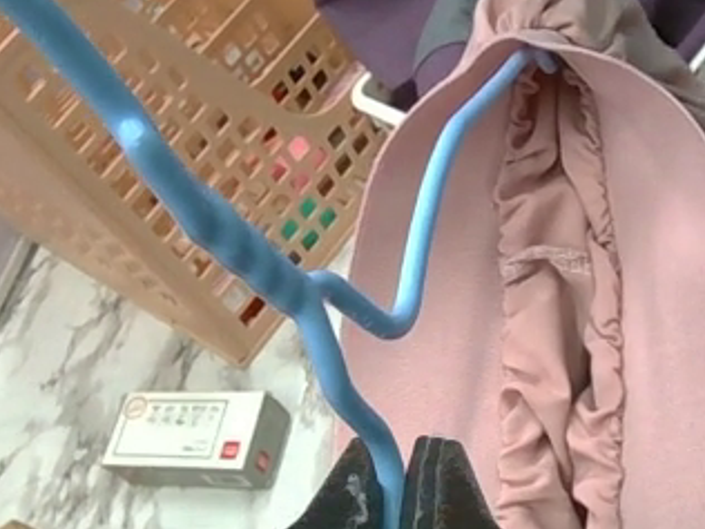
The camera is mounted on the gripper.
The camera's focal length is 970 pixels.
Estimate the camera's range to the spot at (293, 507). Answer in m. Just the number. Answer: 0.60
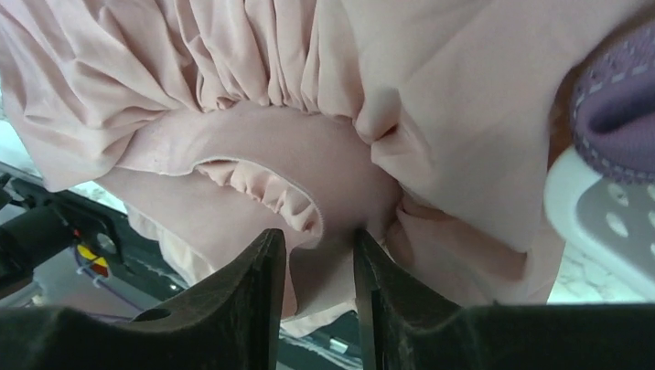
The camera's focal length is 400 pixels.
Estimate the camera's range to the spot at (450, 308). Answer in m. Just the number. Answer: 0.07
